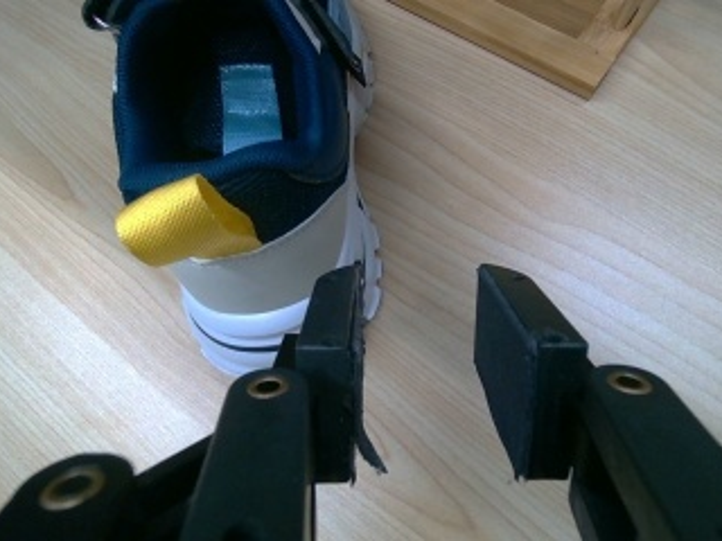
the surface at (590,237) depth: 20.9 centimetres.
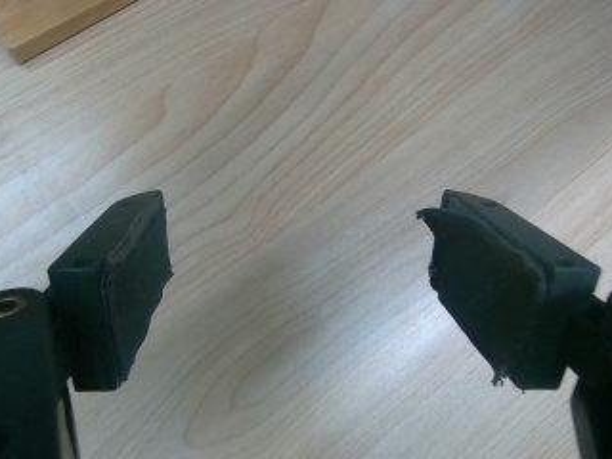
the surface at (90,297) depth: 6.9 centimetres.
